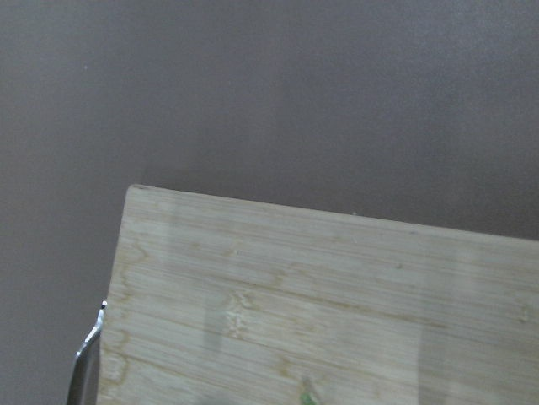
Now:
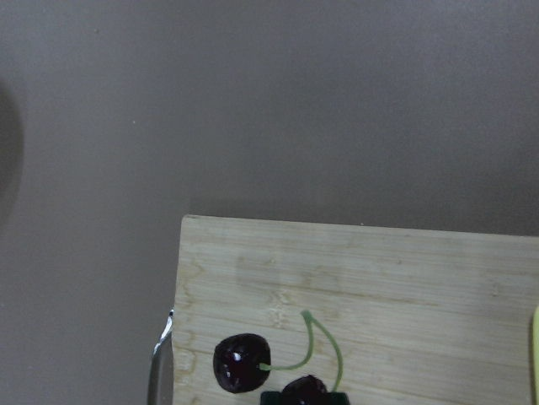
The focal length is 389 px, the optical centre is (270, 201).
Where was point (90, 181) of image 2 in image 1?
[26, 135]
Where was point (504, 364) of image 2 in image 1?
out of view
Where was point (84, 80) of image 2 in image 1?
[31, 12]
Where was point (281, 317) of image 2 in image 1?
[239, 324]
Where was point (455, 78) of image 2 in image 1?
[490, 36]
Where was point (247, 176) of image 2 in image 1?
[215, 142]
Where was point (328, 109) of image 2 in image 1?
[325, 65]
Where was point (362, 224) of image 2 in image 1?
[354, 213]
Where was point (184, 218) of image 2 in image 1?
[131, 187]
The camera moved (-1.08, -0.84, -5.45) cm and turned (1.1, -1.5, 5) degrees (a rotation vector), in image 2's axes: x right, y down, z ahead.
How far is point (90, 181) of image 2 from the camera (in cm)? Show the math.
Match in image 1: (26, 135)
Lens distortion: small
With the camera's turn undone = (26, 135) rotated by (-1.1, 1.5, -5) degrees = (36, 164)
Parallax in x = 36 - 90 = -54 px
Pixels from centre = 36 - 270 = -234 px
Depth = (focal length * move right - pixels from centre * move ahead) / parallax = (389 * (-1.08) - (-234) * (-5.45)) / (-54) = (-420.12 - 1275.3) / (-54) = -1695.42 / (-54) = 31.4 cm
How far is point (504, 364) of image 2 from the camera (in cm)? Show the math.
Match in image 1: out of view, so can't triangulate
Estimated depth: about 19.6 cm
